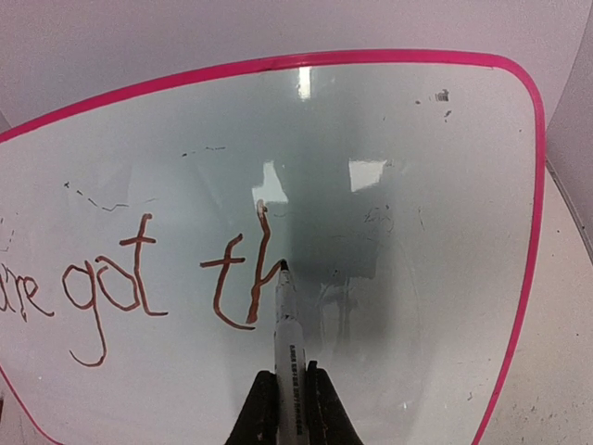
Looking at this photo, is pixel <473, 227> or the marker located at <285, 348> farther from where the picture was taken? pixel <473, 227>
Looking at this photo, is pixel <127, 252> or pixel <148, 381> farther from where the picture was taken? pixel <148, 381>
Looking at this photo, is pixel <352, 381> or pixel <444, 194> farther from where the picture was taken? pixel <352, 381>
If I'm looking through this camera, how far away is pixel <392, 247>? 13.4 cm
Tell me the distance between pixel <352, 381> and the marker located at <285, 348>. 8.3 cm
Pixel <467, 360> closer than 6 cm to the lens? no
